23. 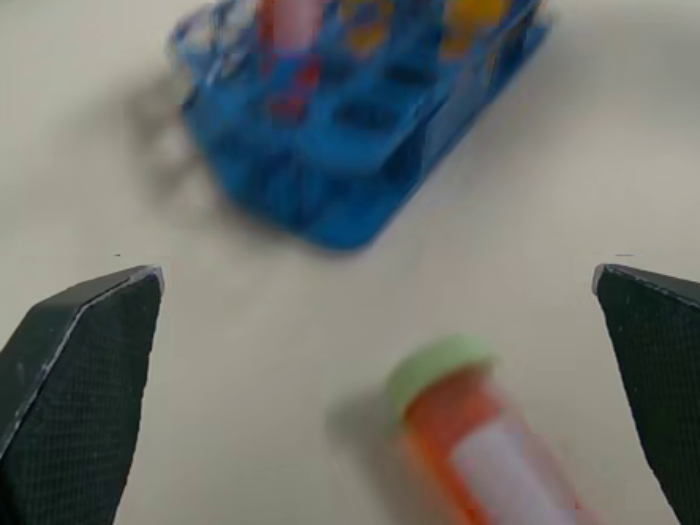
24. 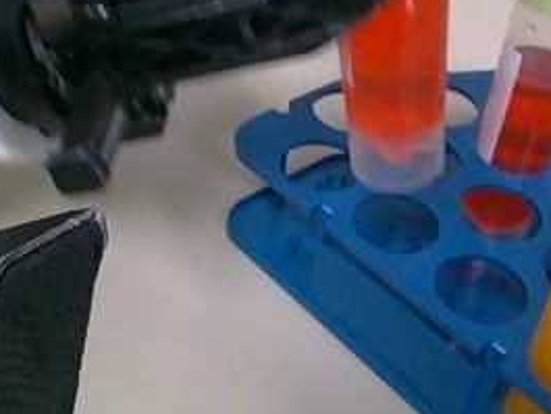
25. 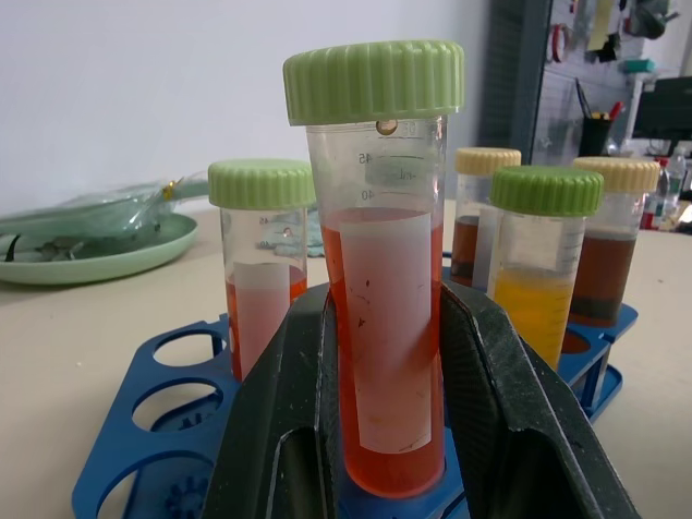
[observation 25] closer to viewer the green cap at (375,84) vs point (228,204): green cap at (375,84)
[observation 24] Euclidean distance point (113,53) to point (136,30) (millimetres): 9
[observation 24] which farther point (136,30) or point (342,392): point (342,392)
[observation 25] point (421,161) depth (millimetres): 80
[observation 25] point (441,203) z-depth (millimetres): 86
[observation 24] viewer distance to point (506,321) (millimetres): 239
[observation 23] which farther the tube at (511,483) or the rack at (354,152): rack
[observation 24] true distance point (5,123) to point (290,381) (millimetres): 119
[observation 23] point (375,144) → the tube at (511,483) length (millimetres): 125
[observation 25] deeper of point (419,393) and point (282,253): point (282,253)
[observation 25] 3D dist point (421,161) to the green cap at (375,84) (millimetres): 17
